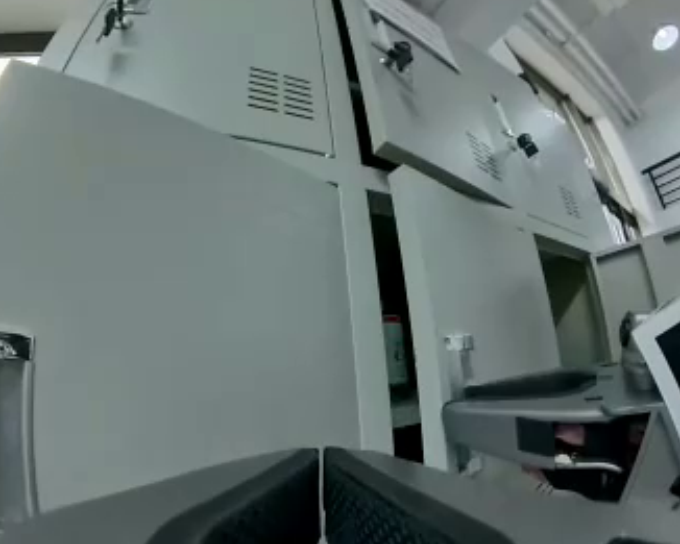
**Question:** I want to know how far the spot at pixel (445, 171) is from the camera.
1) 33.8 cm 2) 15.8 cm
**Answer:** 1

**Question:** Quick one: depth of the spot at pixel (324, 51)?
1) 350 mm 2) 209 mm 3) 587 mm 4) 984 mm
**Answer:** 1

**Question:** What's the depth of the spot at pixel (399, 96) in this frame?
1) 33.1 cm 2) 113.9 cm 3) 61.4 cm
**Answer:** 1

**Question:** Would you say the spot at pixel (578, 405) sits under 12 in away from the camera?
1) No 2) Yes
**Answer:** 2

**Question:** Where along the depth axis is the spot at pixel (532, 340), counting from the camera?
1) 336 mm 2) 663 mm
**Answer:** 1

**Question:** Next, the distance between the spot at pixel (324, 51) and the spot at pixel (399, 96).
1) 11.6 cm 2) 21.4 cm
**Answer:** 1

